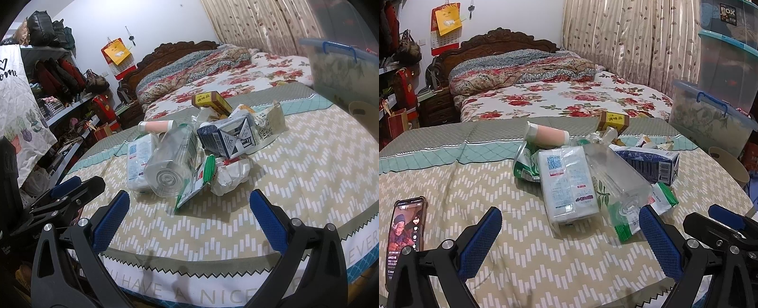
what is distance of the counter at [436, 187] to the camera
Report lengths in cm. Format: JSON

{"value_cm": 23.5}

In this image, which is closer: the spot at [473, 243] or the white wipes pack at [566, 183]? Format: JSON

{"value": "spot at [473, 243]"}

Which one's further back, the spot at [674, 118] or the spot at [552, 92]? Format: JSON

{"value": "spot at [552, 92]"}

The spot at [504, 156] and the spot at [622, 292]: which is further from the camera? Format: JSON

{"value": "spot at [504, 156]"}

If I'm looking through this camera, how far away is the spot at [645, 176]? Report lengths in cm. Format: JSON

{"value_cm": 25.1}

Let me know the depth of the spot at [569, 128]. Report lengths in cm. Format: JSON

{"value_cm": 49.0}

